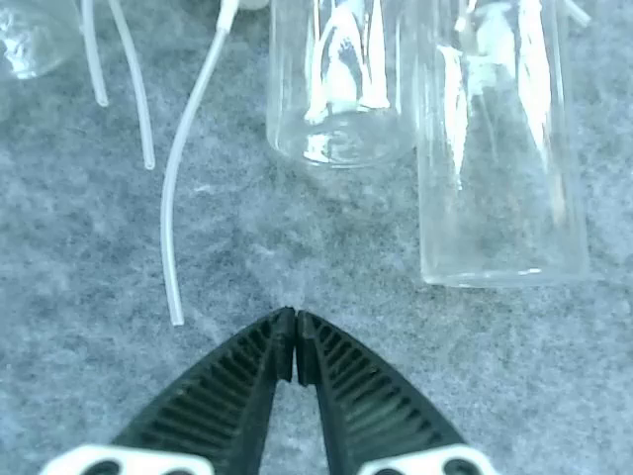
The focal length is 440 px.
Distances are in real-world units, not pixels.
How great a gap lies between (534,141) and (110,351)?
5.88 inches

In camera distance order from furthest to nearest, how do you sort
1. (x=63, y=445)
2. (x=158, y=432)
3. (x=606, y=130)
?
(x=606, y=130) > (x=63, y=445) > (x=158, y=432)

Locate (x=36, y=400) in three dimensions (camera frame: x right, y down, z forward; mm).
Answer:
(-85, 47, 130)

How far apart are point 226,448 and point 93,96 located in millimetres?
120

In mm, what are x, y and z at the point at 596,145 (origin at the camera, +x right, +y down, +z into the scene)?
(89, -31, 149)

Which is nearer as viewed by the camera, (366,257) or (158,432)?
(158,432)

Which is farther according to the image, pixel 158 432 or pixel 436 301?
pixel 436 301

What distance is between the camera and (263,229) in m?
0.140

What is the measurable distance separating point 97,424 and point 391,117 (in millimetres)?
129

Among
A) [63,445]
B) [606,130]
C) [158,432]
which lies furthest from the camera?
[606,130]

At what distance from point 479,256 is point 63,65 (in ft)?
0.487

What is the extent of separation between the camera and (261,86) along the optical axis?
14.8cm

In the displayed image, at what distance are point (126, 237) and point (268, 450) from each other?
0.077 metres

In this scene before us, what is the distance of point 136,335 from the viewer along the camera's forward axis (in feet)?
0.440

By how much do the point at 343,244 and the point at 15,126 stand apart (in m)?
0.112

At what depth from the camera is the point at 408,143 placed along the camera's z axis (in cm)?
14.6

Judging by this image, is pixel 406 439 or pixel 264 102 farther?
pixel 264 102

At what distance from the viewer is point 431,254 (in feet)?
0.465

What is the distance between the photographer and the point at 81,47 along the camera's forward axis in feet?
0.484

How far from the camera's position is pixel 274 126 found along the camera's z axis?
146 millimetres

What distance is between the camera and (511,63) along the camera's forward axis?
0.498 ft

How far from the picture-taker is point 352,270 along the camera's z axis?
0.459 feet

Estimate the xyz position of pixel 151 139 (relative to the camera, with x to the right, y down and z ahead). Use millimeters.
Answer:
(-57, -32, 143)
